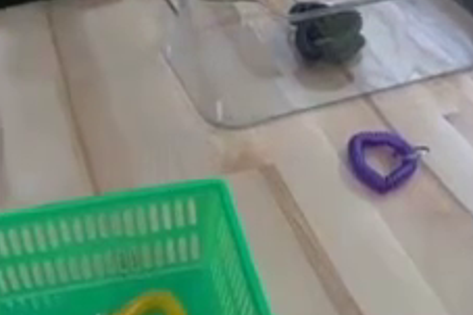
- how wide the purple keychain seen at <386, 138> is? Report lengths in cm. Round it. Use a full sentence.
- The estimated width of the purple keychain seen at <386, 138> is 5 cm.
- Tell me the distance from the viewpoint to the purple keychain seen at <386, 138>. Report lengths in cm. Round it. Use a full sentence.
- The distance between the lens and the purple keychain seen at <386, 138> is 46 cm.
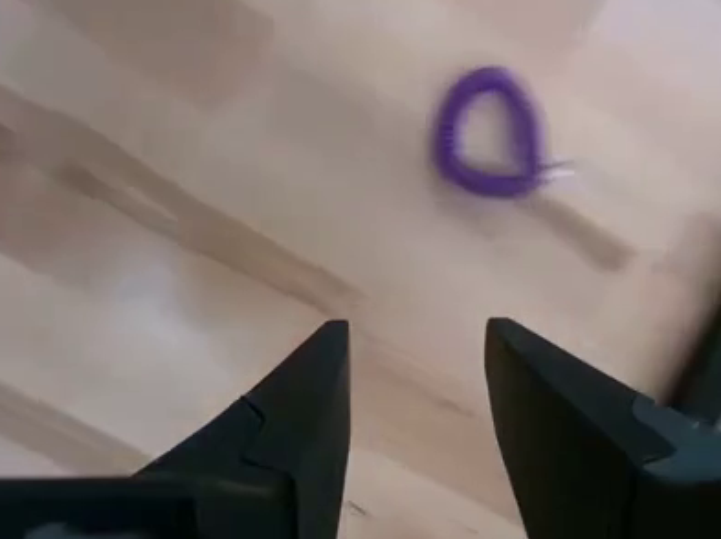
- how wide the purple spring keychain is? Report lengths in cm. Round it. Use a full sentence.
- The estimated width of the purple spring keychain is 5 cm.
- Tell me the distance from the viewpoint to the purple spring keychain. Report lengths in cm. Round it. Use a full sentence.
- The distance between the lens and the purple spring keychain is 25 cm.
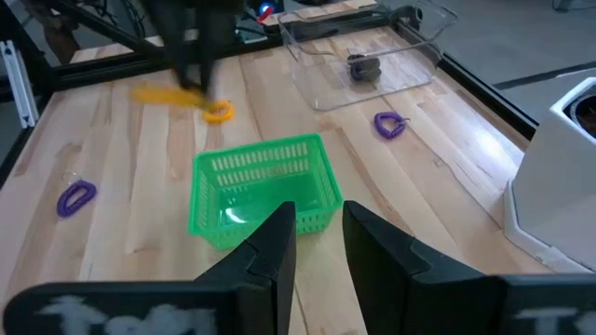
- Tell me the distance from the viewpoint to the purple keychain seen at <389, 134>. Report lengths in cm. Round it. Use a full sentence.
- The distance between the lens and the purple keychain seen at <389, 134> is 44 cm.
